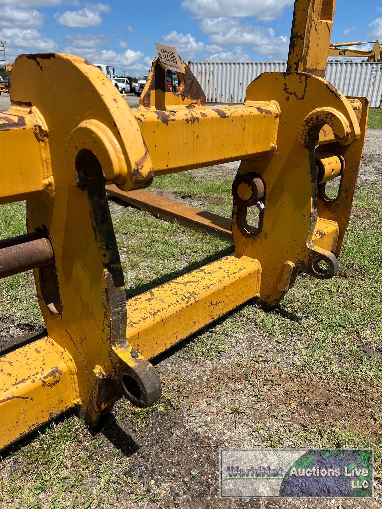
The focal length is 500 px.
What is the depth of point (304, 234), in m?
1.99
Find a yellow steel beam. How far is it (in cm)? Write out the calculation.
Location: (206, 133)
Endpoints: (145, 140), (276, 126)
Span in pixels = sqrt((276 - 145)^2 + (140 - 126)^2) = 132 px
Physical span ≈ 44.0 cm
Distance = focal length * physical span / span in pixels = 500 * 44.0 / 132 = 166.7 cm
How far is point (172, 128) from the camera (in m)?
1.56
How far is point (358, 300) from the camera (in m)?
2.32
